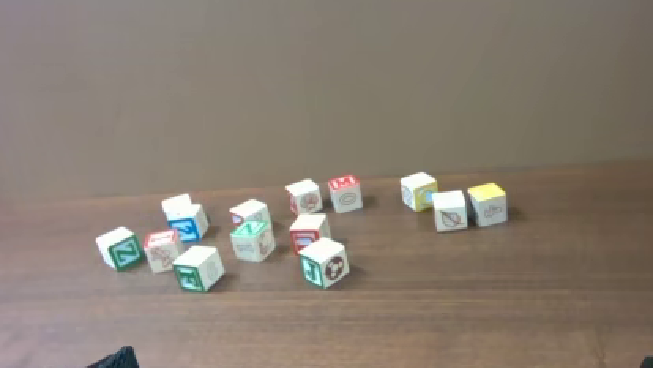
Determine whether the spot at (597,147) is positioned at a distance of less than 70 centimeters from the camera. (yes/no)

yes

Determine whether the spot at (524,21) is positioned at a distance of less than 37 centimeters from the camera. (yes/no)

no

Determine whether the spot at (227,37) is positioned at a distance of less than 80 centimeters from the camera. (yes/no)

yes

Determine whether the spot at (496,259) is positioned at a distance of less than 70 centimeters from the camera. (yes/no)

yes

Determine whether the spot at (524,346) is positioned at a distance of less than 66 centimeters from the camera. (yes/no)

yes

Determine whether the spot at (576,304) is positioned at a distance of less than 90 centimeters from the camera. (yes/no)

yes

